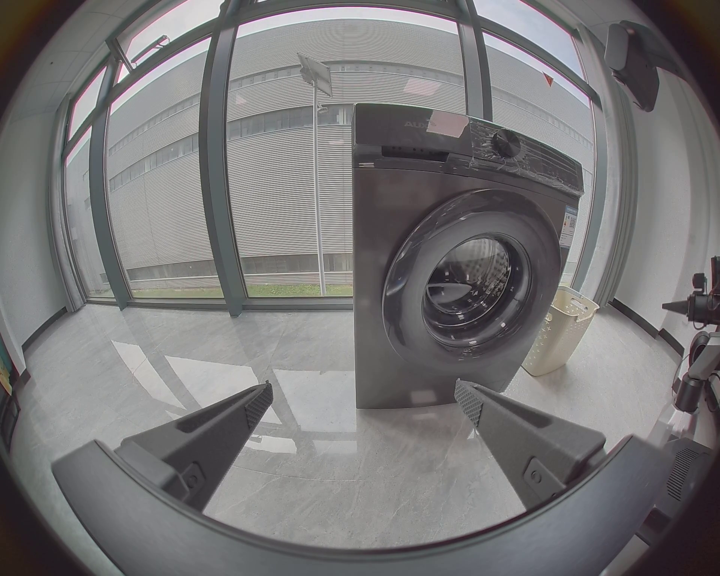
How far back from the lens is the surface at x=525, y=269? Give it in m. 0.388
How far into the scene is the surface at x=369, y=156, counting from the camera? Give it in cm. 29.2
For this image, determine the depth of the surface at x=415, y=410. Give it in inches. 23.9
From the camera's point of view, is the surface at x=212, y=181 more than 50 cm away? yes
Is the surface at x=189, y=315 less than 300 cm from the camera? yes
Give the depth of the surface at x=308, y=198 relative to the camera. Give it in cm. 101.0
